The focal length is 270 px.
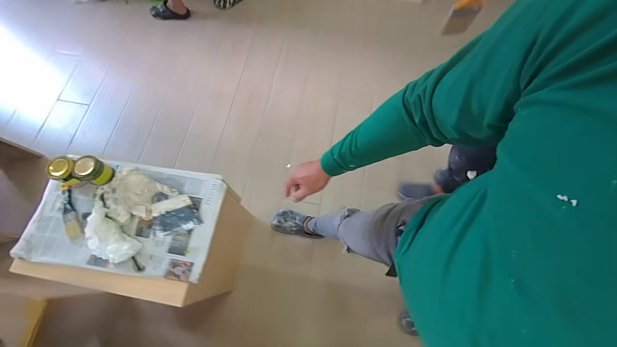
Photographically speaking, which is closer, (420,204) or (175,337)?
(420,204)

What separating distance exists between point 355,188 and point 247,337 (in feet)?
2.787

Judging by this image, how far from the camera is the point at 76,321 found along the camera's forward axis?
1.007 metres

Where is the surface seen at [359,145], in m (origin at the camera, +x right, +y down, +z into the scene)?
(0.095, -0.052, 0.494)

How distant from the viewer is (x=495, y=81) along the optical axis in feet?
0.754

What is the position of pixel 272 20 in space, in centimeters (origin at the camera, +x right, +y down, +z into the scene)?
(-26.2, -112.2, 195.0)

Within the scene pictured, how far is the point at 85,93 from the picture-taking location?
62.14 inches

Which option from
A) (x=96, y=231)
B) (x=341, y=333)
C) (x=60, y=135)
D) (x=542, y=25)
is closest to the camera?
(x=542, y=25)

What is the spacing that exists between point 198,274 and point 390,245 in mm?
514

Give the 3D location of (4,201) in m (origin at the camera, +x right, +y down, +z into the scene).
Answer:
(-1.418, 0.130, 1.238)

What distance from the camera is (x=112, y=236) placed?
0.740 m

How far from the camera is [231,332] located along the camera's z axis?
1.126 meters

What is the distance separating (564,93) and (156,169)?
0.939 metres

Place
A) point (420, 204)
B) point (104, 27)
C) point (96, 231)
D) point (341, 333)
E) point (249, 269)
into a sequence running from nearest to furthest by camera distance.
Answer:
point (420, 204), point (96, 231), point (341, 333), point (249, 269), point (104, 27)

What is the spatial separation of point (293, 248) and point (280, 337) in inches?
14.46

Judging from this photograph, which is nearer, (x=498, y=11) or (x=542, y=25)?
(x=542, y=25)

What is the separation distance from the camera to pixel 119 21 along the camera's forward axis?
1.791 metres

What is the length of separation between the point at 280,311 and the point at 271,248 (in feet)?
0.895

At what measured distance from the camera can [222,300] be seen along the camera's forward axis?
3.849 feet

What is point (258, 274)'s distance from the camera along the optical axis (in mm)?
1208

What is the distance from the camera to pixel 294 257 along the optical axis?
4.152 ft

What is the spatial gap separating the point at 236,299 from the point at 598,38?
4.218 ft
